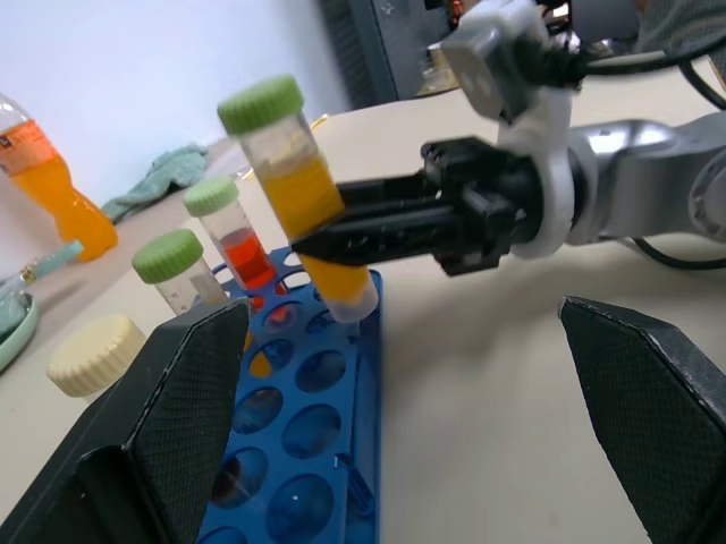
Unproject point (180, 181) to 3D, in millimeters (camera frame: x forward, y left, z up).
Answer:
(741, 310, 154)

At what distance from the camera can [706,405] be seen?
60 millimetres

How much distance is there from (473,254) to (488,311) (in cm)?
8.1

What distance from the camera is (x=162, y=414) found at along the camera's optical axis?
2.49 inches

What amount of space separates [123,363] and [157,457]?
135 mm

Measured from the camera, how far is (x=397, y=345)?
28.3cm

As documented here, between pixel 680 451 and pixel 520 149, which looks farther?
pixel 520 149

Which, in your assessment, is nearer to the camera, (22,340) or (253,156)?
(253,156)

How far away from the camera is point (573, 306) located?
95 millimetres

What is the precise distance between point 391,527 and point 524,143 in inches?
7.23

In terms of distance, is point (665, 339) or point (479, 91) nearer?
point (665, 339)

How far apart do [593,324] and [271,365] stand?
0.631ft

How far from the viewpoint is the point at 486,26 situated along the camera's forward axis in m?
0.18

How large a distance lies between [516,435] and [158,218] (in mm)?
630

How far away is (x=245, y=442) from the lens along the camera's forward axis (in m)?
0.20

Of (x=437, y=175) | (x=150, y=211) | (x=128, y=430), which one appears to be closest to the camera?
(x=128, y=430)

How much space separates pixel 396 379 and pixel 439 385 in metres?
0.03

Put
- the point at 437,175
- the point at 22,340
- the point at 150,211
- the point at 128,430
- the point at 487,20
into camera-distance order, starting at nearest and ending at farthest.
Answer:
the point at 128,430
the point at 487,20
the point at 437,175
the point at 22,340
the point at 150,211

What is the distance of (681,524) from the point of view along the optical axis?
6.4cm

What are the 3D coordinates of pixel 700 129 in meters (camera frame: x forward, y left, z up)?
(0.211, -0.159, 0.069)

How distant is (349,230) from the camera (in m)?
0.19

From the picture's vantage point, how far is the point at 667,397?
66mm

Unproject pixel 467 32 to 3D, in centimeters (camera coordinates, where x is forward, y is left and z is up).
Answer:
(18.2, -4.1, 9.9)
